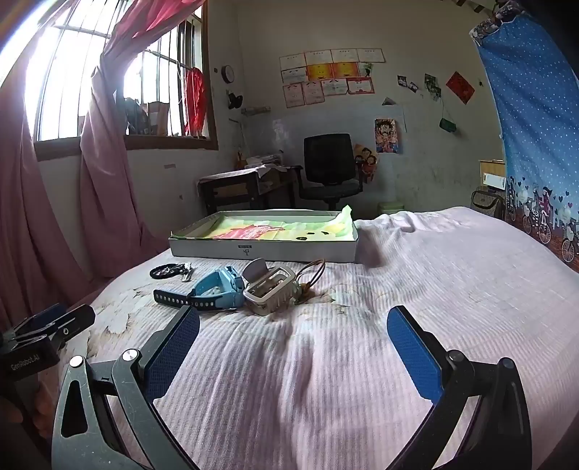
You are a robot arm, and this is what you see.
[request] Roughly how far is the spot at [400, 166] from the spot at [356, 79] in the actual scene? (Unit: m)
[reply] I get 1.05 meters.
[request] Is the spot at [391, 204] at less than 0.94 meters from the camera?
[reply] no
[request] For this image, determine the depth of the spot at [396, 141]. (Unit: m)
[reply] 1.93 meters.
[request] quick check: the spot at [428, 182] or the spot at [296, 409] closer to cam?
[reply] Looks like the spot at [296, 409].
[request] Depth-wise, which is further back, the spot at [356, 79] or the spot at [135, 337]?
[reply] The spot at [356, 79].
[request] What's the as-the-crow-flies distance from the spot at [135, 337] to the spot at [391, 204]? (Unit: m)
[reply] My estimate is 2.12 meters.
[request] I need to know: is the spot at [400, 166] over 1 meter from the camera?
[reply] yes
